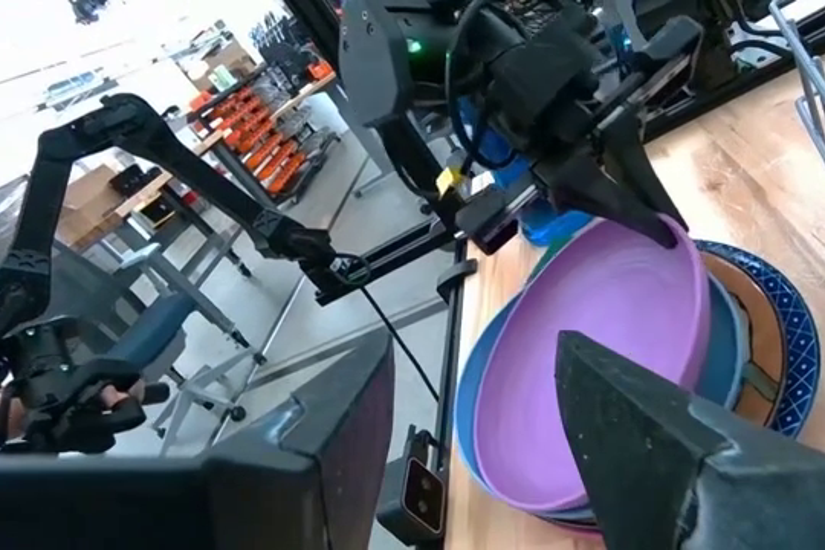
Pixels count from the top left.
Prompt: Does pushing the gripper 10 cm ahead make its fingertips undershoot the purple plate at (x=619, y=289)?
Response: yes

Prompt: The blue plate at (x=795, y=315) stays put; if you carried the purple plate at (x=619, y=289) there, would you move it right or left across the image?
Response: right

